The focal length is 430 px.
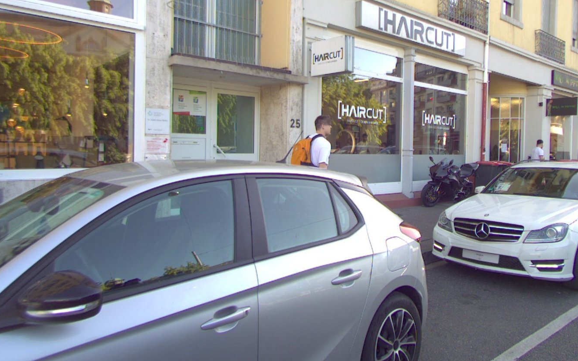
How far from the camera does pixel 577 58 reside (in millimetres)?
16147

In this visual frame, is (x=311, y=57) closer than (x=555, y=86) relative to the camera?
Yes

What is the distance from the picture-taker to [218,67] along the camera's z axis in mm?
6514

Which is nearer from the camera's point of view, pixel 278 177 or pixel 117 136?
pixel 278 177

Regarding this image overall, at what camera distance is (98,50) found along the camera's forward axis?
814cm

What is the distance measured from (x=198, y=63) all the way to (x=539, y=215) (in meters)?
4.85

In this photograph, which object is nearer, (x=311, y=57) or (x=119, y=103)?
(x=119, y=103)

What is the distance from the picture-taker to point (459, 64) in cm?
1133

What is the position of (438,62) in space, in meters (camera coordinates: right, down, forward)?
(3.86, -2.92, 10.73)

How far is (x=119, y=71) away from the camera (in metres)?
7.15

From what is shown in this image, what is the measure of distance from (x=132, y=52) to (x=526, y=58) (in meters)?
12.4

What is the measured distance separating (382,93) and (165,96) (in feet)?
18.6

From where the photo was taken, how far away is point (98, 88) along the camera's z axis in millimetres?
8190

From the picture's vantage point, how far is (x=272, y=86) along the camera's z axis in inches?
315

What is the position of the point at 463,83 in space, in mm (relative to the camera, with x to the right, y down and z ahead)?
(4964, -2632, 11856)

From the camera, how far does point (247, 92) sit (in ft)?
26.7

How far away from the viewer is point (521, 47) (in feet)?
42.1

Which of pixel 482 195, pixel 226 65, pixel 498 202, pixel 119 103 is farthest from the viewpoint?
pixel 119 103

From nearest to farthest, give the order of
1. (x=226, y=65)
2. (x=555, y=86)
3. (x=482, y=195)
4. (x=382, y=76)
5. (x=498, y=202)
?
(x=498, y=202) < (x=482, y=195) < (x=226, y=65) < (x=382, y=76) < (x=555, y=86)

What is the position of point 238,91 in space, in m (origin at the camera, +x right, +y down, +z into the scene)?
(-0.95, -1.59, 7.99)

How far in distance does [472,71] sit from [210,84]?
25.6 feet

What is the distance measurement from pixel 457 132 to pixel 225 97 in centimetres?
658

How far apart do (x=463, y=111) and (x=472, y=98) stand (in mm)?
425
